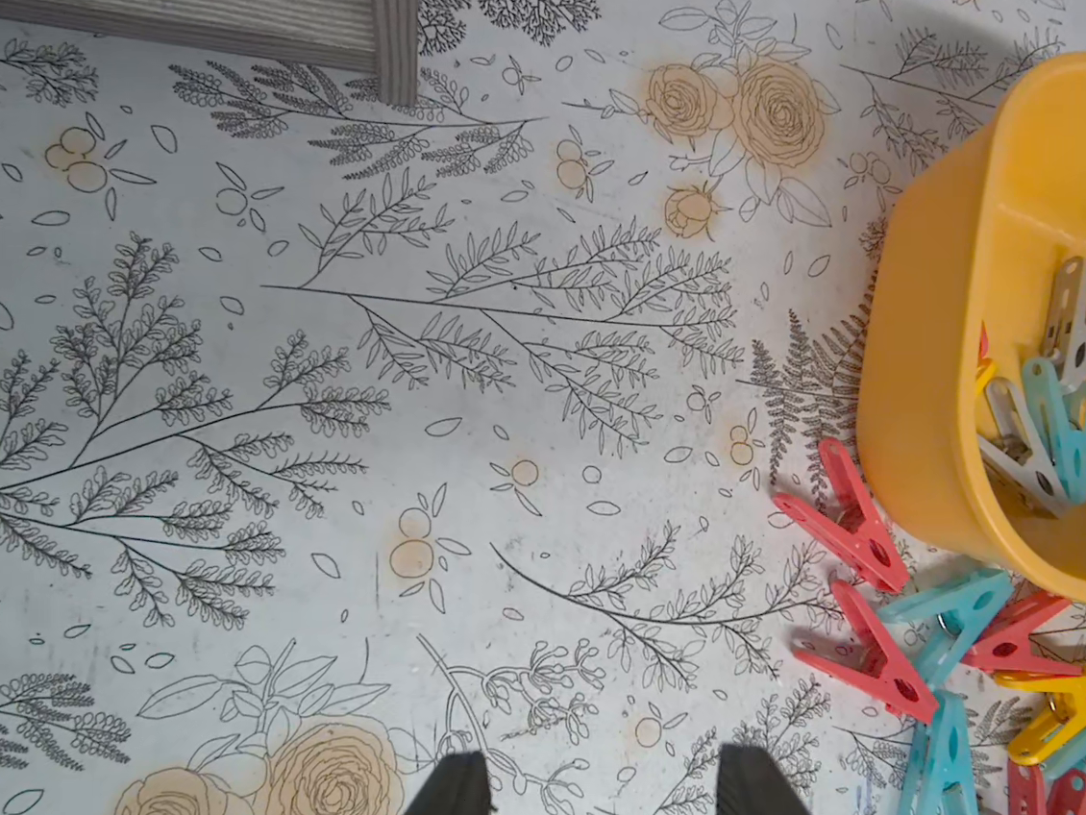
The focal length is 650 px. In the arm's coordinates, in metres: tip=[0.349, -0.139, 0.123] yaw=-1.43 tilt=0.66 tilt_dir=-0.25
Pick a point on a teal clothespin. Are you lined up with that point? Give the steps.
Teal clothespin: pixel (939, 775)
Going straight down, the gripper lands at: (489, 629)
Error right in the image ~ 0.158 m
Error up in the image ~ -0.054 m
Image right, in the arm's axes = (cos(yaw), sin(yaw)) = (cos(-1.43), sin(-1.43)) = (0.140, -0.990)
Image up, in the arm's axes = (-sin(yaw), cos(yaw)) = (0.990, 0.140)
Move = error right * image right + error up * image up = 0.158 * (0.140, -0.990) + (-0.054) * (0.990, 0.140) = (-0.031, -0.164) m
Target = tip + move = (0.349, -0.139) + (-0.031, -0.164) = (0.318, -0.303) m
Distance to move = sqrt((-0.031)**2 + (-0.164)**2) = 0.167 m
Lined up (within 0.02 m)? 0.167 >= 0.02, so no
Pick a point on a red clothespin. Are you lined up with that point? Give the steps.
Red clothespin: pixel (855, 538)
Going straight down, the gripper lands at: (489, 629)
Error right in the image ~ 0.125 m
Error up in the image ~ 0.025 m
Image right, in the arm's axes = (cos(yaw), sin(yaw)) = (cos(-1.43), sin(-1.43)) = (0.140, -0.990)
Image up, in the arm's axes = (-sin(yaw), cos(yaw)) = (0.990, 0.140)
Move = error right * image right + error up * image up = 0.125 * (0.140, -0.990) + 0.025 * (0.990, 0.140) = (0.042, -0.120) m
Target = tip + move = (0.349, -0.139) + (0.042, -0.120) = (0.391, -0.259) m
Distance to move = sqrt(0.042**2 + (-0.120)**2) = 0.127 m
Lined up (within 0.02 m)? 0.127 >= 0.02, so no
